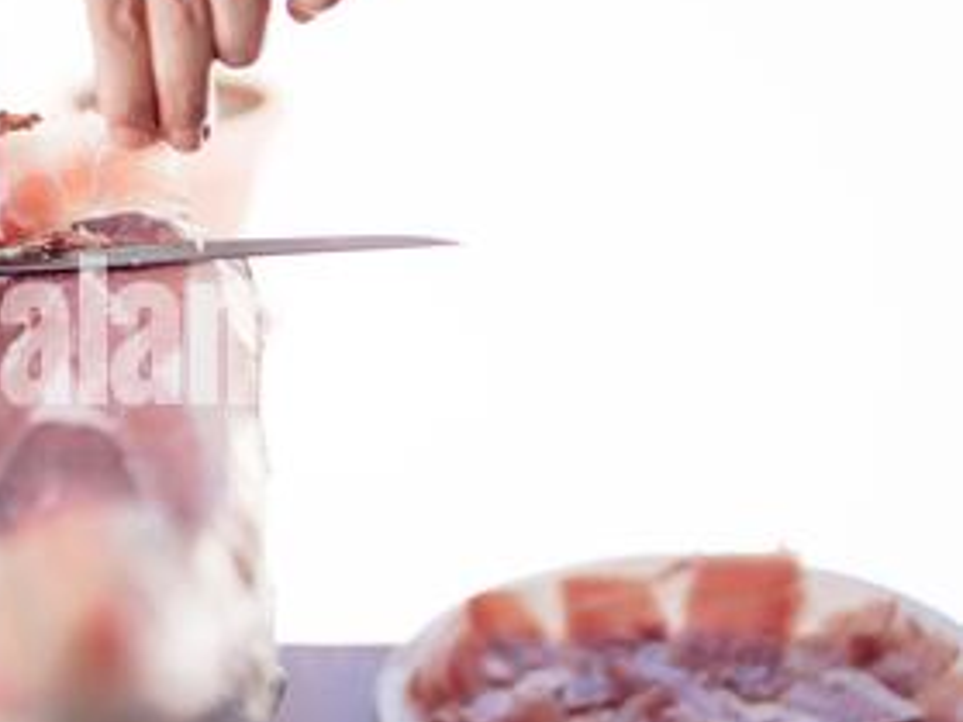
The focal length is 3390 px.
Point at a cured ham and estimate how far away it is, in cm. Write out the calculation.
Position in the image: (39, 454)
Edges: (32, 122), (46, 696)
Apparent span = sqrt((46 - 32)^2 + (696 - 122)^2) = 574 px
Actual span: about 19.3 cm
Distance from the camera = focal length * actual span / apparent span = 3390 * 19.3 / 574 = 114.0 cm
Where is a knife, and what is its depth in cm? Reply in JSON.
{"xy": [12, 257], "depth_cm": 119.0}
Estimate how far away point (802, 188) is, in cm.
122.8
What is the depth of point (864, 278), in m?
1.233
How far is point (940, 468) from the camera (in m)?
1.236
